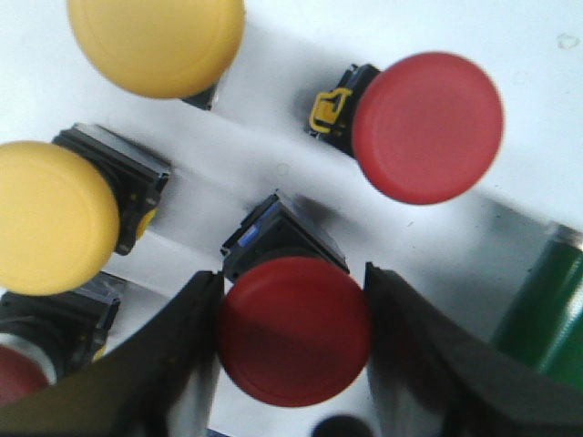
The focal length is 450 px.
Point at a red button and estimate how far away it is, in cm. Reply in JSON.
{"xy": [428, 125], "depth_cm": 11.1}
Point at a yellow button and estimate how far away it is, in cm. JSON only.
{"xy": [165, 49], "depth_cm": 10.1}
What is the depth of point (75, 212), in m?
0.107
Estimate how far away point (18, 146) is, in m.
0.104
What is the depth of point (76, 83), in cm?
17.1
